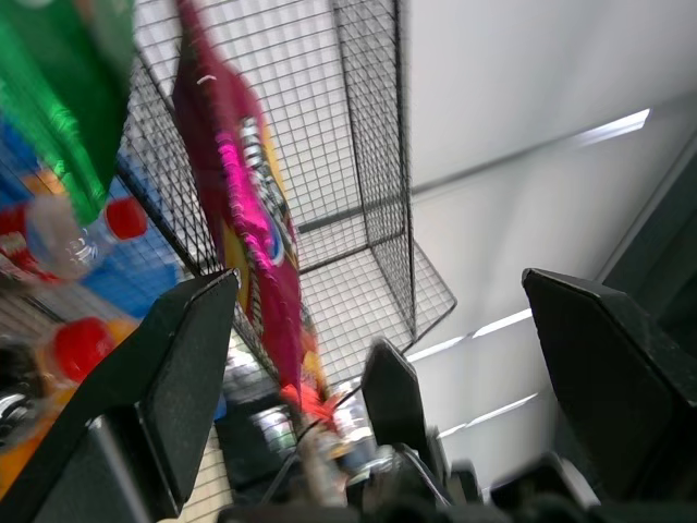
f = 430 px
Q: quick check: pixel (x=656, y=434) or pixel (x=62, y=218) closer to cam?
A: Going with pixel (x=656, y=434).
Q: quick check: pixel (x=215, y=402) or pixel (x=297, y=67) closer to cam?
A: Going with pixel (x=215, y=402).
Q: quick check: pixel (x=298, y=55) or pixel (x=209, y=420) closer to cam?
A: Going with pixel (x=209, y=420).
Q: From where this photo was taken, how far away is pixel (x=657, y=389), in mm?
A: Its depth is about 62mm.
